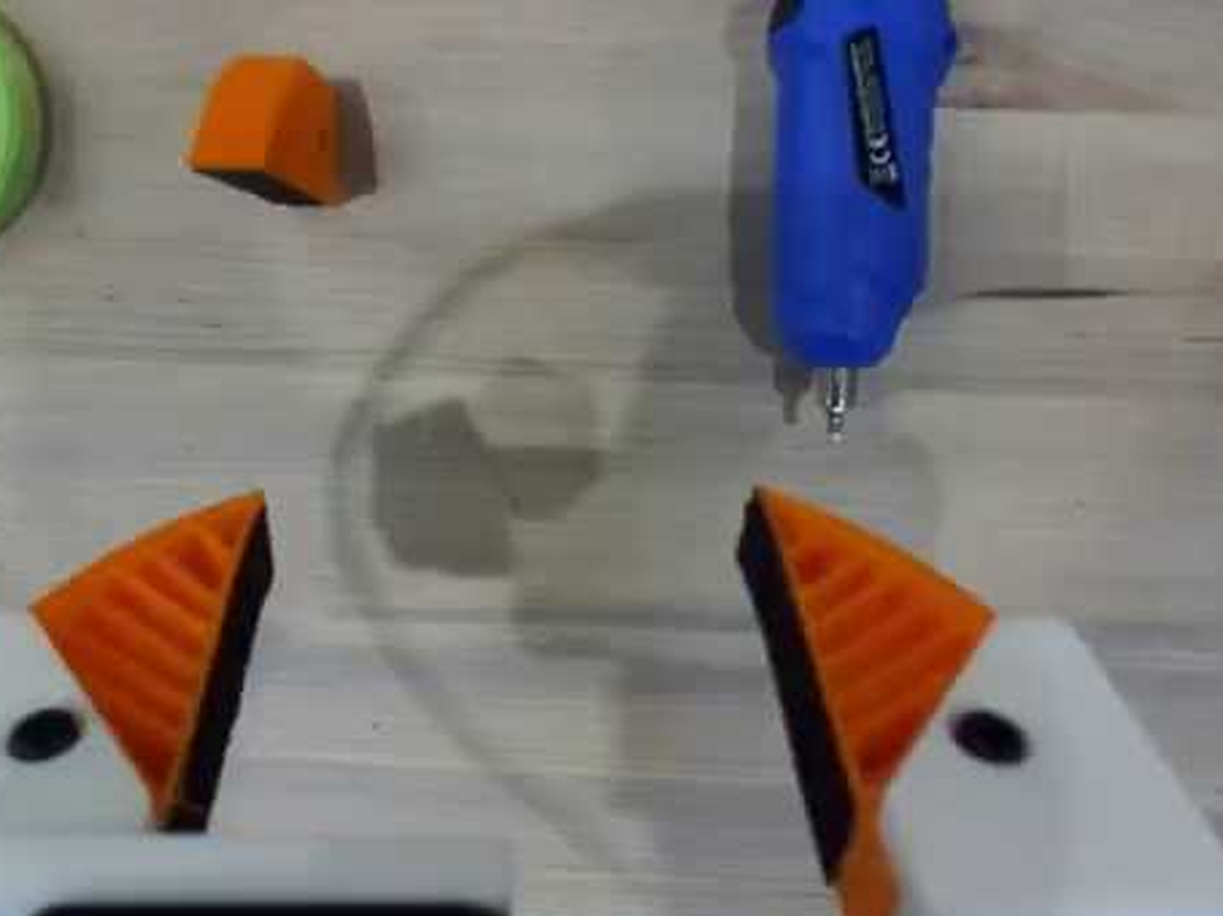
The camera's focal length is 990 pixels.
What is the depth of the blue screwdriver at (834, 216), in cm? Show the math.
Physical span ~ 4.4 cm
Edges: (773, 216), (927, 216)
Span in the image = 927 - 773 = 154 px
Depth = focal length * physical span / span in the image = 990 * 4.4 / 154 = 28.3 cm
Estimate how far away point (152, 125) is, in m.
0.335
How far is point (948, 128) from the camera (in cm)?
32.3
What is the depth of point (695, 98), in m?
0.325
